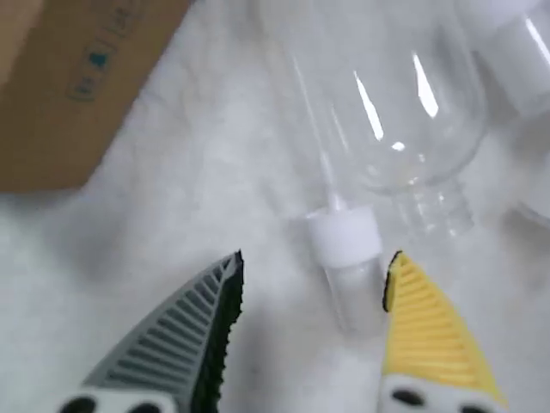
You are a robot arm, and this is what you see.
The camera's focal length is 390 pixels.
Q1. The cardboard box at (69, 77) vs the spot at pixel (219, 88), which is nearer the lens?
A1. The cardboard box at (69, 77).

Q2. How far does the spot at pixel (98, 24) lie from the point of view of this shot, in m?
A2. Approximately 0.106m.

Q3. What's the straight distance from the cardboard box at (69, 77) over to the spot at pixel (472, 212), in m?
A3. Approximately 0.126m.

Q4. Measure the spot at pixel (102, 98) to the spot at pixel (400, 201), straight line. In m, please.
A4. Approximately 0.102m.

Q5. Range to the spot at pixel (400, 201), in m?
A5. Approximately 0.126m.

